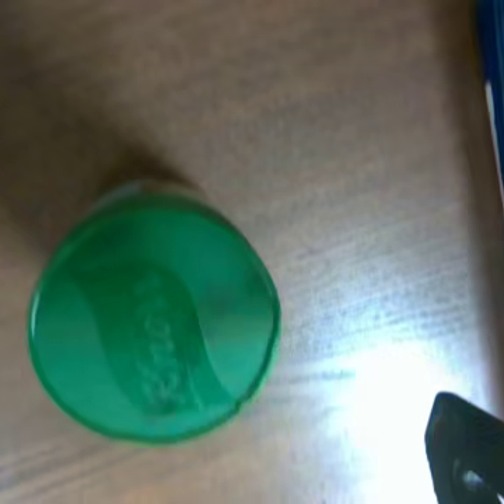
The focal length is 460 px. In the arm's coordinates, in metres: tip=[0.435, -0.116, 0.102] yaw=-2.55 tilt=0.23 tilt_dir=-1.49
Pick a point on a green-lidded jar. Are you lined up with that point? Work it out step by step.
Green-lidded jar: pixel (153, 328)
Spot straight below the gripper: (184, 364)
Error right in the picture ≈ -0.008 m
Error up in the picture ≈ 0.011 m
Picture right, in the arm's axes = (cos(yaw), sin(yaw)) = (cos(-2.55), sin(-2.55)) = (-0.830, -0.558)
Picture up, in the arm's axes = (-sin(yaw), cos(yaw)) = (0.558, -0.830)
Move = error right × picture right + error up × picture up = -0.008 × (-0.830, -0.558) + 0.011 × (0.558, -0.830) = (0.013, -0.005) m
Target = tip + move = (0.435, -0.116) + (0.013, -0.005) = (0.448, -0.121) m
Distance to move = √(0.013² + (-0.005)²) = 0.014 m
Lined up (within 0.02 m)? 0.014 < 0.02, so yes
